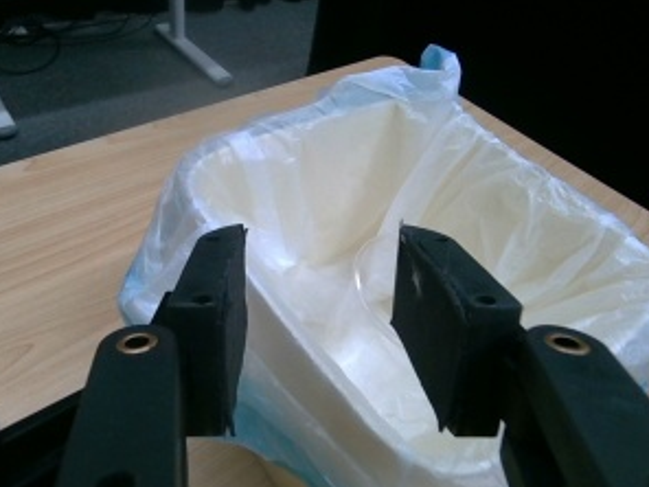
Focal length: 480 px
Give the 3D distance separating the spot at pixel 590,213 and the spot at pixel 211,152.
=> 17.0 cm
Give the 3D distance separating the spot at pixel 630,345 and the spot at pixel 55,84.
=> 173.3 cm
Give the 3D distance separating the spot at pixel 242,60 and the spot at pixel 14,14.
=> 86.9 cm
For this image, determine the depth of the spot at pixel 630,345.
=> 17.7 cm
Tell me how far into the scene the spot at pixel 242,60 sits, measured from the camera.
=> 183.2 cm
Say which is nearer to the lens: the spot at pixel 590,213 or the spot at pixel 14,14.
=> the spot at pixel 590,213
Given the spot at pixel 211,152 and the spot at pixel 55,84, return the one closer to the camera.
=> the spot at pixel 211,152
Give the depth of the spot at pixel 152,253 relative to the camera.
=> 18.0 cm
